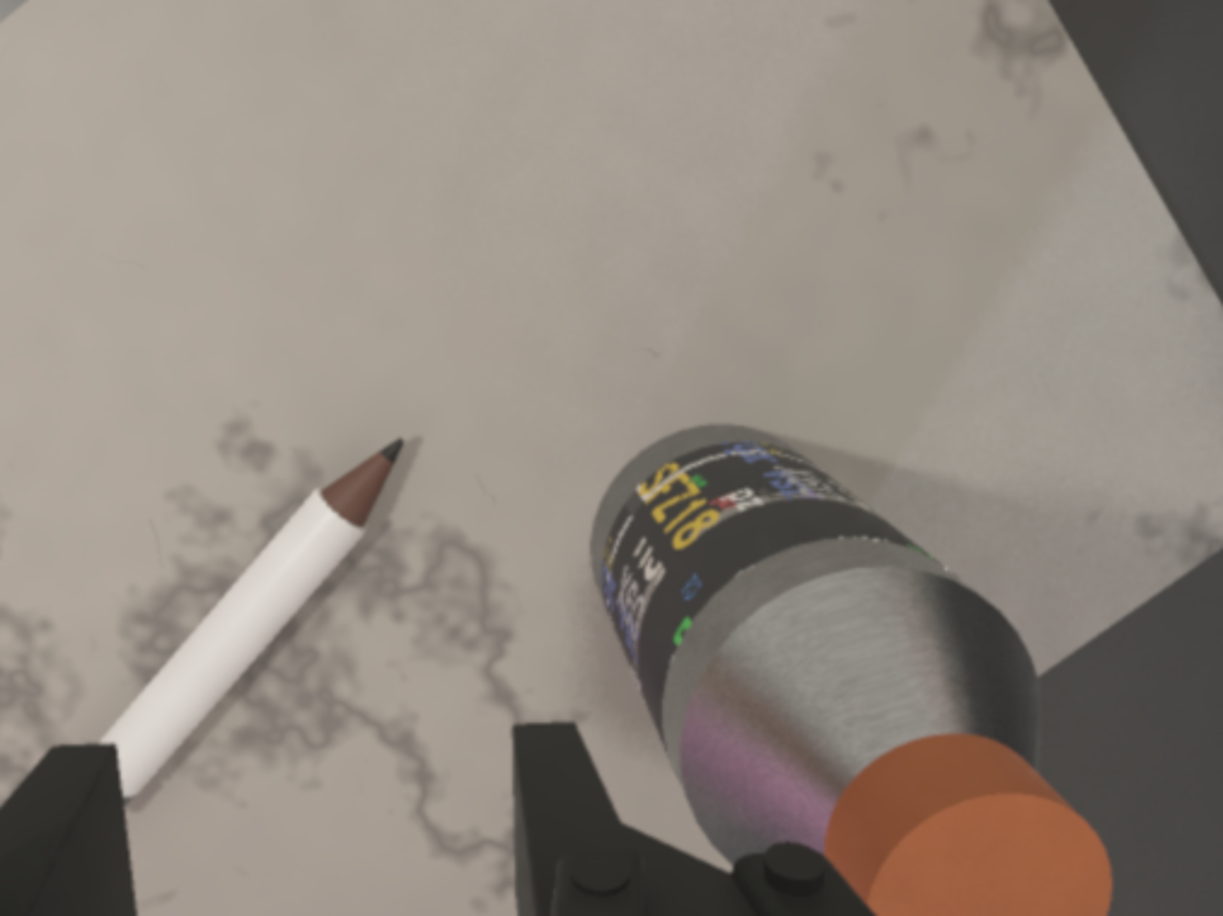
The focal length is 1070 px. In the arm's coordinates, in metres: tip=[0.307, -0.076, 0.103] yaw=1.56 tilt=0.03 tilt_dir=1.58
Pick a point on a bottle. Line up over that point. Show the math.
Bottle: pixel (847, 704)
Where the gripper would land: (366, 485)
Gap right in the picture ≈ 0.067 m
Gap up in the picture ≈ -0.005 m
Picture right, in the arm's axes = (cos(yaw), sin(yaw)) = (cos(1.56), sin(1.56)) = (0.011, 1.000)
Picture up, in the arm's axes = (-sin(yaw), cos(yaw)) = (-1.000, 0.011)
Move = gap right * picture right + gap up * picture up = 0.067 * (0.011, 1.000) + (-0.005) * (-1.000, 0.011) = (0.006, 0.067) m
New position = tip + move = (0.307, -0.076) + (0.006, 0.067) = (0.313, -0.009) m
Length of the move = sqrt(0.006^2 + 0.067^2) = 0.067 m
Already lined up (within 0.02 m)? 0.067 >= 0.02, so no
